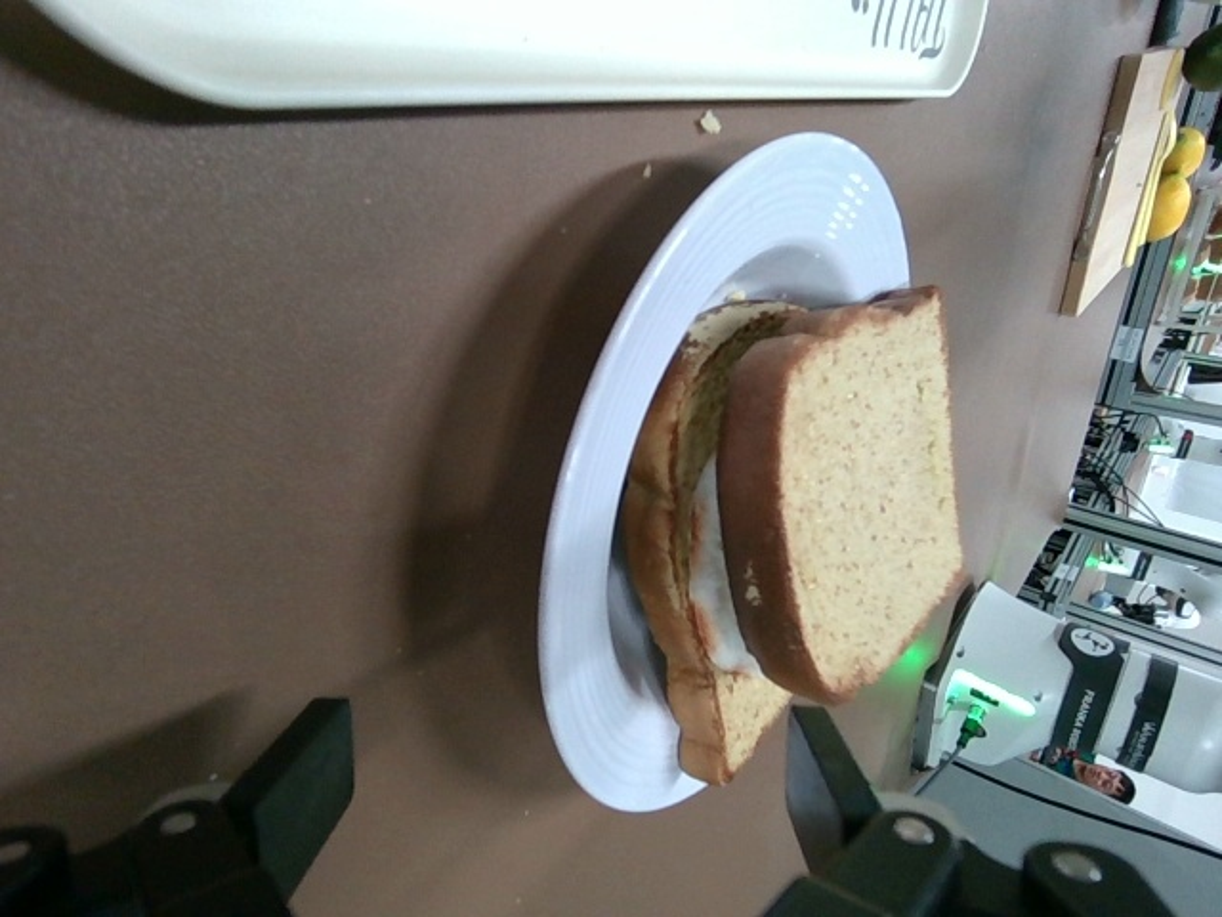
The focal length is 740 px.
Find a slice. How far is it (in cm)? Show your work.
Position in the image: (833, 453)
Edge pixels: (824, 314), (853, 693)
Apparent size = √((853 - 824)² + (693 - 314)²) = 380 px
Actual size ≈ 11.4 cm
Depth = focal length × actual size / apparent size = 740 × 11.4 / 380 = 22.2 cm
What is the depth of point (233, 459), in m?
0.137
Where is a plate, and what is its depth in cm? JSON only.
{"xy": [799, 220], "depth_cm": 21.5}
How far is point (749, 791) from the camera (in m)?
0.411
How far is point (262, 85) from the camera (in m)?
0.117
